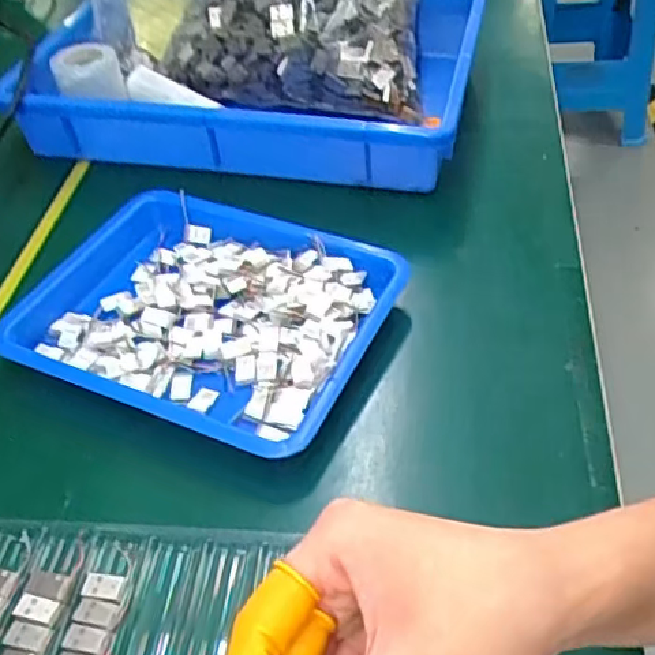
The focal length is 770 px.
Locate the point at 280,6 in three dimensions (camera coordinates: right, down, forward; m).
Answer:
(-0.038, -0.260, 0.622)

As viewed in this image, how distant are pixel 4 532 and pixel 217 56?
1.384 ft

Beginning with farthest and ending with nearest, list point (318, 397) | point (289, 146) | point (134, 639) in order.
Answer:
point (289, 146)
point (318, 397)
point (134, 639)

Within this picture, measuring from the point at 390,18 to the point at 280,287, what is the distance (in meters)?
0.270

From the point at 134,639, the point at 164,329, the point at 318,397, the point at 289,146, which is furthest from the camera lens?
the point at 289,146

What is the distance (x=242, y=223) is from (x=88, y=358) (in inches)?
5.40

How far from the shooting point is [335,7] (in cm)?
61.6

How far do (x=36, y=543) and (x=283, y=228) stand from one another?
0.815 feet

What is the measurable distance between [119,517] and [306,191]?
11.95 inches

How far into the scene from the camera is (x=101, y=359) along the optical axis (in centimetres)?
47.0

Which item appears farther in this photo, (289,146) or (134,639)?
(289,146)

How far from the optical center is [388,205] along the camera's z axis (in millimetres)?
595

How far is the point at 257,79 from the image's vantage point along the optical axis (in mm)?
651

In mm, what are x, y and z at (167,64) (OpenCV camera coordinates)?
(-140, -229, 674)

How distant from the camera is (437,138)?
0.531 m

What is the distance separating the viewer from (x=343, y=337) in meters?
0.462

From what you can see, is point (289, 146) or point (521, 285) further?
point (289, 146)

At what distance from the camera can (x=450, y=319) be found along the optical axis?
1.653 feet

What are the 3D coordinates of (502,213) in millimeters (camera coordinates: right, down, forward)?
(133, -87, 580)

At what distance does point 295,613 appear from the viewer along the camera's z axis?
0.239m

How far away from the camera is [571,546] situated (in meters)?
0.250

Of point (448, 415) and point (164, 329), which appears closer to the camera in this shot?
point (448, 415)

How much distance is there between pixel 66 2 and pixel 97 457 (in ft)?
2.032
